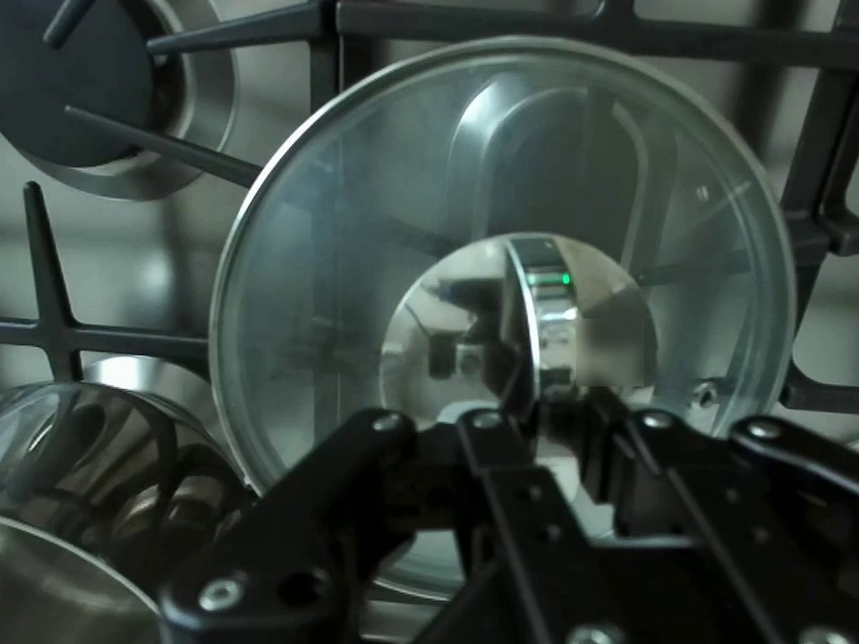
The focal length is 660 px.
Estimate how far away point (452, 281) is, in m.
0.182
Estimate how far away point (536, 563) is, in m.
0.082
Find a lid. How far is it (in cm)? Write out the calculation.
Position in the image: (519, 137)
Edges: (217, 285), (779, 211)
Apparent size = sqrt((779 - 217)^2 + (285 - 211)^2) = 567 px
Physical size ≈ 16.6 cm
Distance = focal length * physical size / apparent size = 660 * 16.6 / 567 = 19.3 cm
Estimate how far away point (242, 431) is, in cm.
20.1
